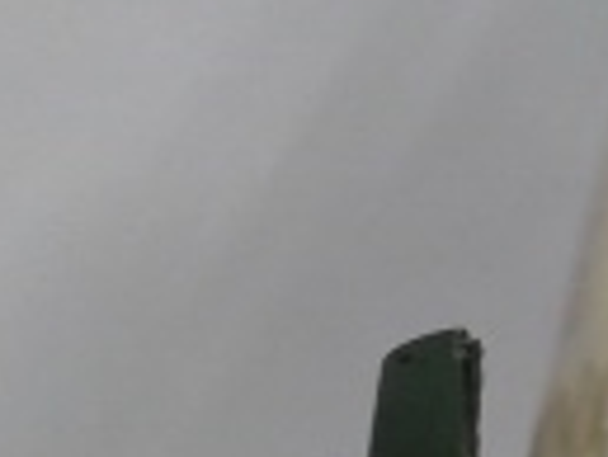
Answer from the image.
The front-to-back separation from the spot at (435, 374) back to the spot at (205, 233) is 6.2 inches.
The z-distance from the camera to the spot at (497, 148) is 10.2 inches.
The z-distance from the camera to the spot at (129, 313) is 10.0 inches.
From the lens, the spot at (77, 195) is about 11.0 inches away.
In this image, the depth of the spot at (275, 77) is roughly 11.4 inches.
The z-distance from the camera to the spot at (289, 407) is 9.0 inches.
The spot at (77, 195) and the spot at (275, 77) sit about 2.4 inches from each other.
